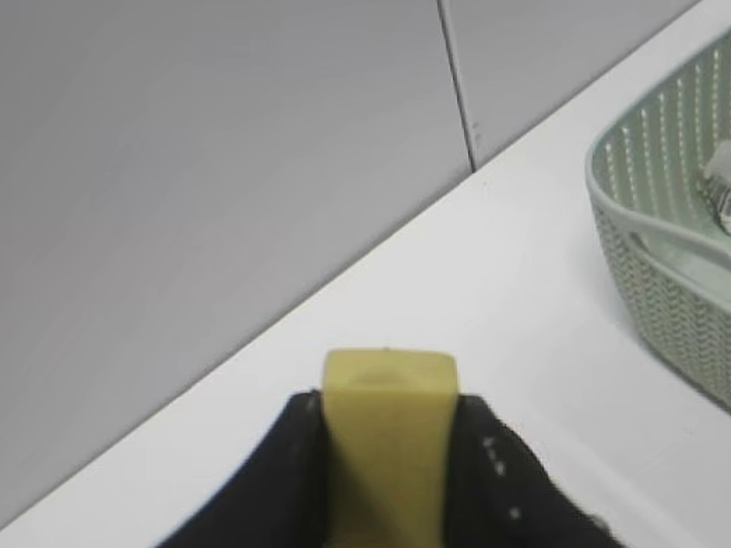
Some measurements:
Need the farther of pixel (x=278, y=243) and pixel (x=221, y=71) from the camera. Reply in plain English.
Pixel (x=278, y=243) is further away.

Estimate the camera's range to pixel (x=378, y=422). Reply in plain English.
The depth is 4 in.

how far is it pixel (x=378, y=422) to pixel (x=278, y=243)
Reply in plain English.
It comes to 9 in.

What's the camera depth reading for pixel (x=256, y=290)? Reply in plain English.
Depth: 13 in.

How far away from the viewer does pixel (x=583, y=350) sit? Reply in plain English.
Its depth is about 11 in.

Range to pixel (x=393, y=207)? Reply in plain English.
The depth is 14 in.

